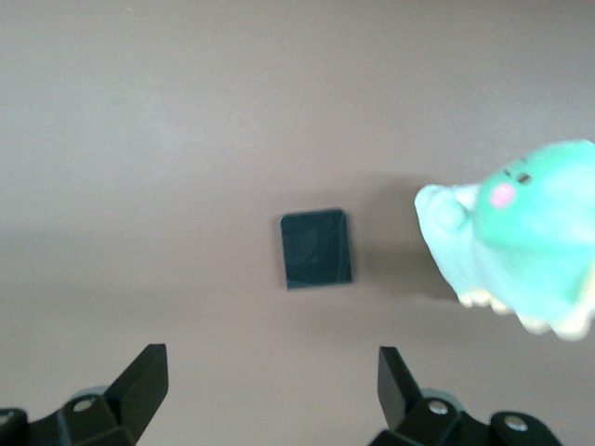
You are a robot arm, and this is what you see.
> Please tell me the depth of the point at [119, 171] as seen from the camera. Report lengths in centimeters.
39
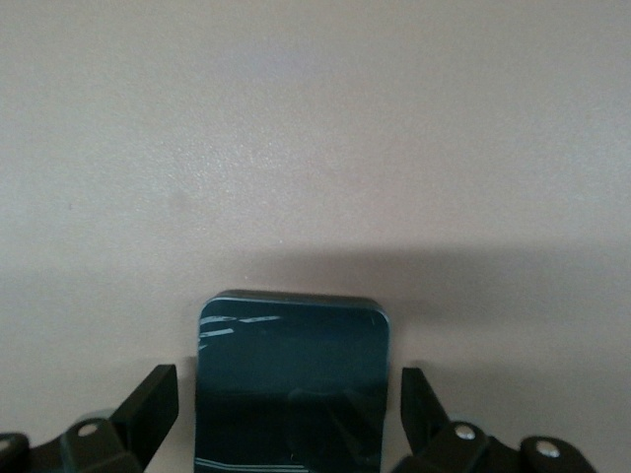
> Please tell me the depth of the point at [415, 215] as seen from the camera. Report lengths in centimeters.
16
